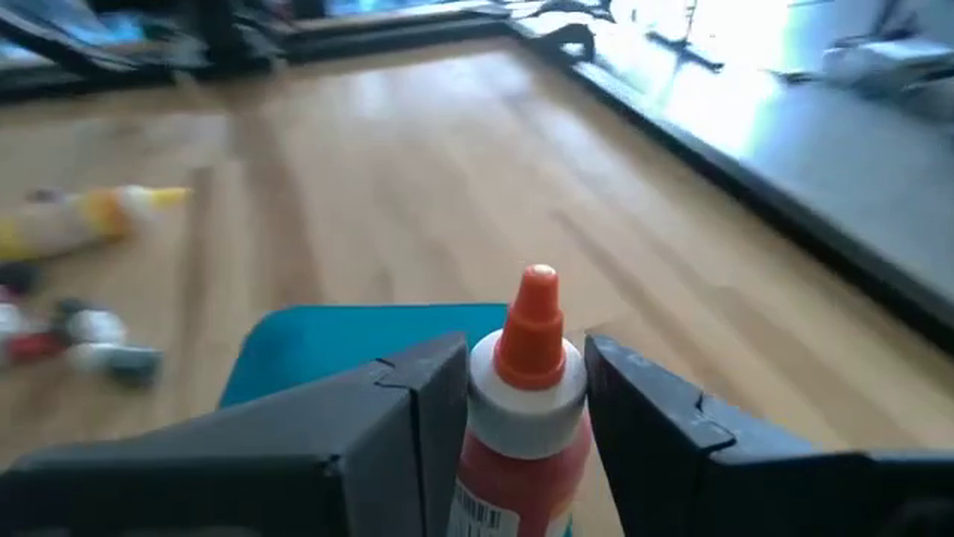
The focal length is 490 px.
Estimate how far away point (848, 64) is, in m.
2.81
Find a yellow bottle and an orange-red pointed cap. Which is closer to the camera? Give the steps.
Yellow bottle: pixel (54, 225), depth ~ 32.5 cm
Orange-red pointed cap: pixel (528, 355), depth ~ 10.1 cm
Comparison: 10.1 < 32.5
Answer: orange-red pointed cap
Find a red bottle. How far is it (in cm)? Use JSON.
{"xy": [528, 437], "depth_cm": 10.0}
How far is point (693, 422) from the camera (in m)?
0.07
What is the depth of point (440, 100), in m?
0.54
